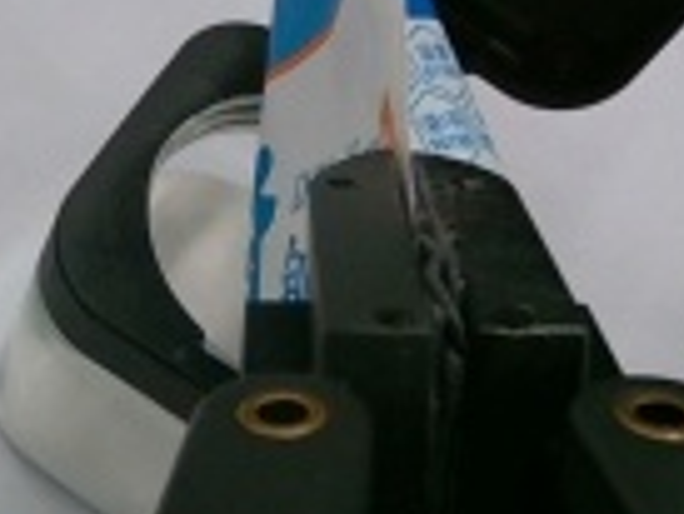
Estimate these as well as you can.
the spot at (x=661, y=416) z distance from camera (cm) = 7.8
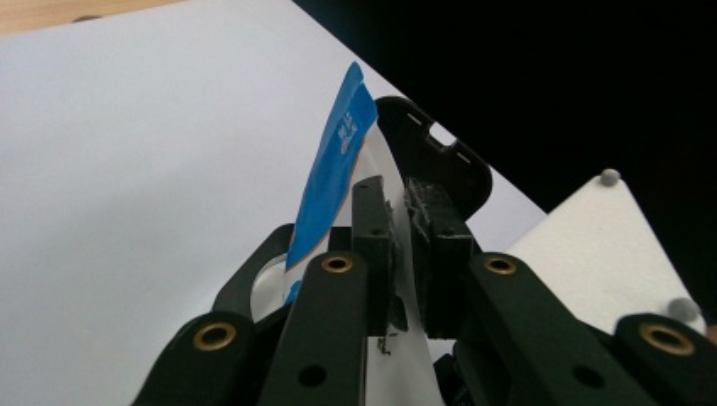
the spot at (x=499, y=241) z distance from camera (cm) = 40.3
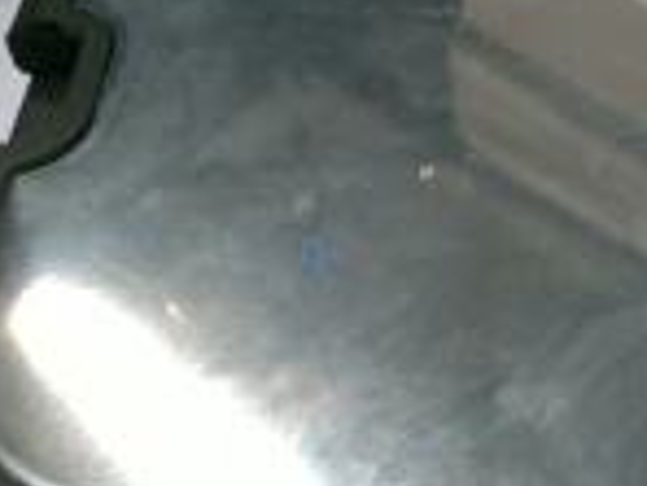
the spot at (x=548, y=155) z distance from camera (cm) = 7.6
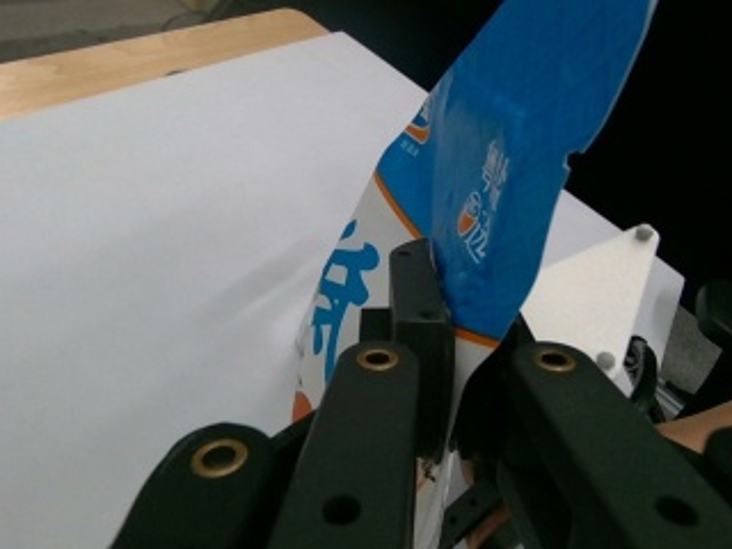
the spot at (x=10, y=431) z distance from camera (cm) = 24.5
